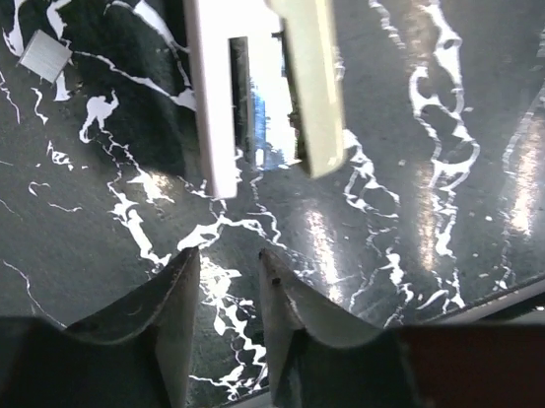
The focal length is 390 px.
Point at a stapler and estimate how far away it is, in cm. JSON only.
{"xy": [261, 28], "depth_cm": 12.1}
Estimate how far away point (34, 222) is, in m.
0.167
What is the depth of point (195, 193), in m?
0.178
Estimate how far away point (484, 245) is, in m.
0.247
